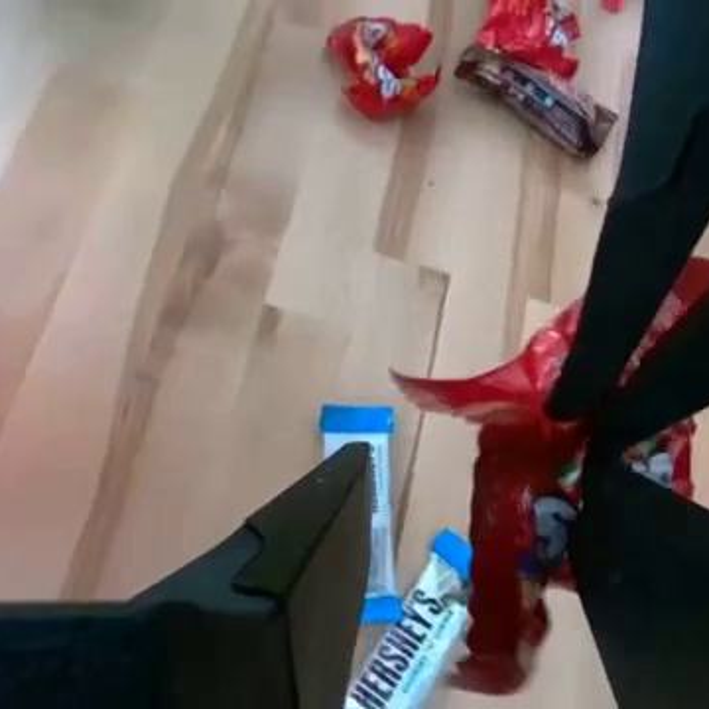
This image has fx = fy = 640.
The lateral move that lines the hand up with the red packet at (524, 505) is 6 mm right.
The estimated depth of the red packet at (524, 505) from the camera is 88 mm.
